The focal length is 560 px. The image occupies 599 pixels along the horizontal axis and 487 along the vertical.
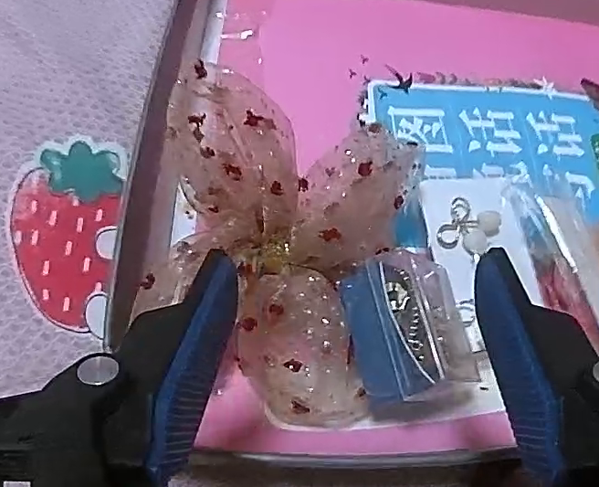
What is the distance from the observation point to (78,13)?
23.1 cm

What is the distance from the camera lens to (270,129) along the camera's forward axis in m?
0.164

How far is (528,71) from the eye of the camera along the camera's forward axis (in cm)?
25.1

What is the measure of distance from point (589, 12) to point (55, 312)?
0.995 feet

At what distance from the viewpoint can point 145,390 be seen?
84mm

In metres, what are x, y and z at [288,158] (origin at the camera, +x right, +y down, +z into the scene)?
(-0.003, -0.026, 0.169)

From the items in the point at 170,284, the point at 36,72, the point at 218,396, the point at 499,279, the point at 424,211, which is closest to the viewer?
the point at 499,279

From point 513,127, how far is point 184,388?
193mm

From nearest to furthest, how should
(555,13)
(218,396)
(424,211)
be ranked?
(218,396) < (424,211) < (555,13)

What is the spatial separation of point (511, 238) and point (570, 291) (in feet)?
0.098

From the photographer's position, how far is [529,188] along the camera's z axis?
21.0cm

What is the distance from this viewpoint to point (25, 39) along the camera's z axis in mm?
219

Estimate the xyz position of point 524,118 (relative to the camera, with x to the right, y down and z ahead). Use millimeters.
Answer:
(100, -54, 232)

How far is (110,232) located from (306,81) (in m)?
0.105

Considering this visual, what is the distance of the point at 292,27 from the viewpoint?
0.819ft

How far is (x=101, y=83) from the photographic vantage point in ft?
0.717

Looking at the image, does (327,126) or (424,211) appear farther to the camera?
(327,126)

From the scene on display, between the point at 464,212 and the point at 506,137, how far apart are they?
5.5 cm

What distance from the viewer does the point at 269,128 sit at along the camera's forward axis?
0.538ft

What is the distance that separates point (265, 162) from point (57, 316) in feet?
0.295

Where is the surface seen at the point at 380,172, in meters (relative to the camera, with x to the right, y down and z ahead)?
(0.025, -0.022, 0.170)

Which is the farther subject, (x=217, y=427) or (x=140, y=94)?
(x=140, y=94)

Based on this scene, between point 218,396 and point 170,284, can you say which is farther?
point 218,396
